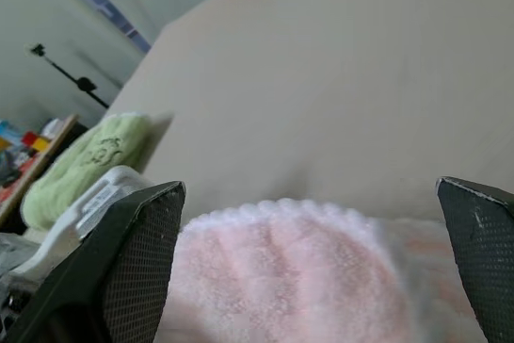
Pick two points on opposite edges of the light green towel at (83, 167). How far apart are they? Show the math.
Real size ≈ 19.2 cm
Endpoints: (22, 215), (147, 119)
Apparent size = √((147 - 22)² + (215 - 119)²) = 158 px
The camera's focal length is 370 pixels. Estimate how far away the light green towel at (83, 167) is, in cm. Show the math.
Depth = focal length · real size / apparent size = 370 · 19.2 / 158 = 45.0 cm
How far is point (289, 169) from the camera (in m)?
0.260
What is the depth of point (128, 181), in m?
0.209
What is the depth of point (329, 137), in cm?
25.5
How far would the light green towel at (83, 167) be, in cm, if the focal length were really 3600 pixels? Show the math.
Depth = focal length · real size / apparent size = 3600 · 19.2 / 158 = 437.5 cm
